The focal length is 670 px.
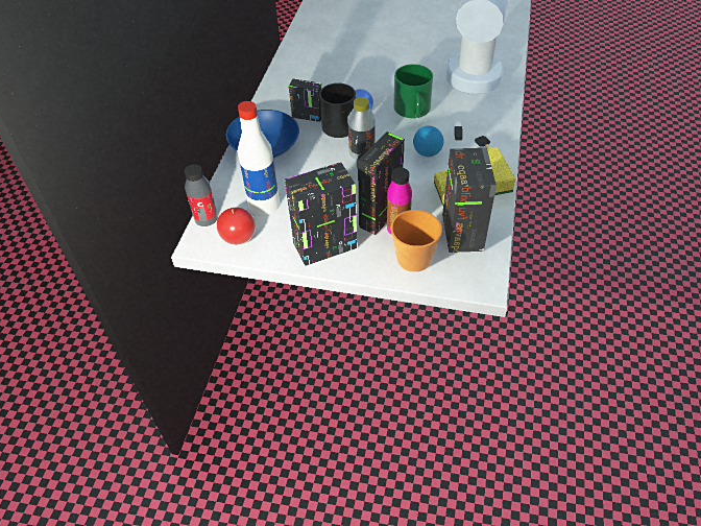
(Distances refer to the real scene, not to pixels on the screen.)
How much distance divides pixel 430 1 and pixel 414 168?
0.668 metres

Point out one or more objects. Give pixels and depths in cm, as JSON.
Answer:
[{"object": "box", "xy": [305, 99], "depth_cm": 142.8}, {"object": "bottle", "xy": [257, 163], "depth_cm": 118.5}]

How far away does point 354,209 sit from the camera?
1145mm

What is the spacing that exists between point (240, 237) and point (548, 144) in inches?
76.19

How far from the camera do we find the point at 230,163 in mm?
1384

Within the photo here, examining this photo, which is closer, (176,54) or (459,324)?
(176,54)

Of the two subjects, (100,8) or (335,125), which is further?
(335,125)

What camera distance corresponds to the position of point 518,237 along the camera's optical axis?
2.444 metres

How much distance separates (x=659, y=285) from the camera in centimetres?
228.3

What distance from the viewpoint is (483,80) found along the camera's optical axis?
1493mm

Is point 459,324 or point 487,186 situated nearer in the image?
point 487,186

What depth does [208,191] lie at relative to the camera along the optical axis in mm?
1217

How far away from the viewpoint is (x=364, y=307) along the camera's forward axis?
225.8 cm

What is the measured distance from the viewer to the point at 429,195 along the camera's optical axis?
4.298 feet

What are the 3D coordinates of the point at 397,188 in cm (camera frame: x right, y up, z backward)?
(8.3, 13.0, -115.8)

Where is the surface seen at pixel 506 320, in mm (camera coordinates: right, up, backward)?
(520, -193, -2206)

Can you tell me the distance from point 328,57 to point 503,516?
4.209 ft

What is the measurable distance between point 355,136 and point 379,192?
21.3 centimetres
